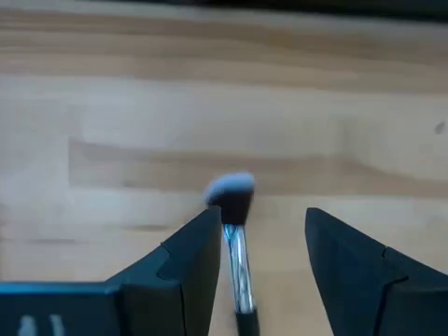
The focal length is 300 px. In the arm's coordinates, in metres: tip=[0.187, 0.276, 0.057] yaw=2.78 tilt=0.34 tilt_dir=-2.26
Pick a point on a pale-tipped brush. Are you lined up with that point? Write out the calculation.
Pale-tipped brush: at (235, 233)
Spot straight below the gripper: (250, 205)
Error right in the picture ≈ -0.007 m
Error up in the picture ≈ -0.015 m
Picture right, in the arm's axes = (cos(yaw), sin(yaw)) = (cos(2.78), sin(2.78)) = (-0.935, 0.354)
Picture up, in the arm's axes = (-sin(yaw), cos(yaw)) = (-0.354, -0.935)
Move = error right × picture right + error up × picture up = -0.007 × (-0.935, 0.354) + (-0.015) × (-0.354, -0.935) = (0.012, 0.012) m
Target = tip + move = (0.187, 0.276) + (0.012, 0.012) = (0.199, 0.288) m
Distance to move = √(0.012² + 0.012²) = 0.017 m
Lined up (within 0.02 m)? 0.017 < 0.02, so yes
